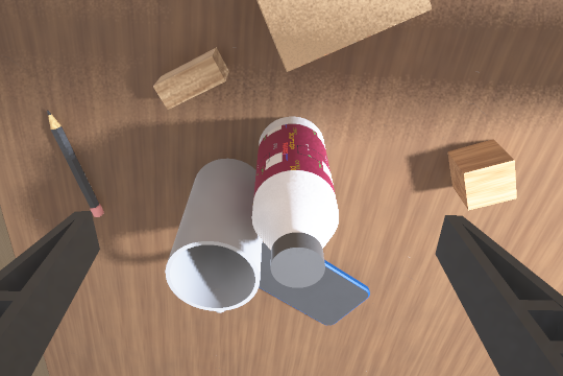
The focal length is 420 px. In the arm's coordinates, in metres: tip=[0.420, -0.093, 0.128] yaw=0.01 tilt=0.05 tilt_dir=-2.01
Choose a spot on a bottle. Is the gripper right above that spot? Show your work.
Bottle: at (294, 201)
Spot straight below the gripper: (274, 32)
Error right in the picture ≈ 0.013 m
Error up in the picture ≈ -0.085 m
Picture right, in the arm's axes = (cos(yaw), sin(yaw)) = (cos(0.01), sin(0.01)) = (1.000, 0.010)
Picture up, in the arm's axes = (-sin(yaw), cos(yaw)) = (-0.010, 1.000)
Move = error right × picture right + error up × picture up = 0.013 × (1.000, 0.010) + (-0.085) × (-0.010, 1.000) = (0.014, -0.085) m
Goal = tip + move = (0.420, -0.093) + (0.014, -0.085) = (0.434, -0.178) m
Length of the move = √(0.014² + (-0.085)²) = 0.086 m
Lined up (within 0.02 m)? 0.086 ≥ 0.02, so no
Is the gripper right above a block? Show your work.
Block: at (192, 78)
Spot straight below the gripper: (274, 32)
Error right in the picture ≈ -0.059 m
Error up in the picture ≈ -0.040 m
Picture right, in the arm's axes = (cos(yaw), sin(yaw)) = (cos(0.01), sin(0.01)) = (1.000, 0.010)
Picture up, in the arm's axes = (-sin(yaw), cos(yaw)) = (-0.010, 1.000)
Move = error right × picture right + error up × picture up = -0.059 × (1.000, 0.010) + (-0.040) × (-0.010, 1.000) = (-0.059, -0.041) m
Goal = tip + move = (0.420, -0.093) + (-0.059, -0.041) = (0.361, -0.134) m
Length of the move = √((-0.059)² + (-0.041)²) = 0.072 m
Lined up (within 0.02 m)? 0.072 ≥ 0.02, so no
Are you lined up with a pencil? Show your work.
Pencil: at (75, 166)
Spot straight below the gripper: (274, 32)
Error right in the picture ≈ -0.174 m
Error up in the picture ≈ -0.124 m
Picture right, in the arm's axes = (cos(yaw), sin(yaw)) = (cos(0.01), sin(0.01)) = (1.000, 0.010)
Picture up, in the arm's axes = (-sin(yaw), cos(yaw)) = (-0.010, 1.000)
Move = error right × picture right + error up × picture up = -0.174 × (1.000, 0.010) + (-0.124) × (-0.010, 1.000) = (-0.173, -0.126) m
Goal = tip + move = (0.420, -0.093) + (-0.173, -0.126) = (0.247, -0.219) m
Length of the move = √((-0.173)² + (-0.126)²) = 0.214 m
Lined up (within 0.02 m)? 0.214 ≥ 0.02, so no
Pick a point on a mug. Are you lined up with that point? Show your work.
Mug: at (222, 226)
Spot straight below the gripper: (274, 32)
Error right in the picture ≈ -0.033 m
Error up in the picture ≈ -0.120 m
Picture right, in the arm's axes = (cos(yaw), sin(yaw)) = (cos(0.01), sin(0.01)) = (1.000, 0.010)
Picture up, in the arm's axes = (-sin(yaw), cos(yaw)) = (-0.010, 1.000)
Move = error right × picture right + error up × picture up = -0.033 × (1.000, 0.010) + (-0.120) × (-0.010, 1.000) = (-0.032, -0.120) m
Goal = tip + move = (0.420, -0.093) + (-0.032, -0.120) = (0.388, -0.213) m
Length of the move = √((-0.032)² + (-0.120)²) = 0.124 m
Lined up (within 0.02 m)? 0.124 ≥ 0.02, so no
